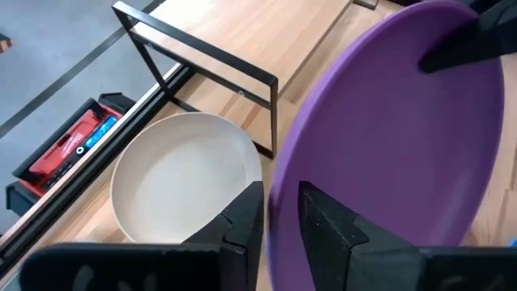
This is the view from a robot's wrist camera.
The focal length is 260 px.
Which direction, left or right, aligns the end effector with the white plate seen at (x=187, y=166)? Compared with the jaws, the white plate seen at (x=187, y=166) is off to the left.
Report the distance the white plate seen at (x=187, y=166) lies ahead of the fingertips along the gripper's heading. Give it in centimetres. Measured along the approach axis, the fingertips are short of the white plate seen at (x=187, y=166) by 25.4 centimetres.
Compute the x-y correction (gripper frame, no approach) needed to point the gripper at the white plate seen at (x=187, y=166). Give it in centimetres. Aligning the claw with the white plate seen at (x=187, y=166) in the tool frame takes 11.7 centimetres left and 10.2 centimetres down.
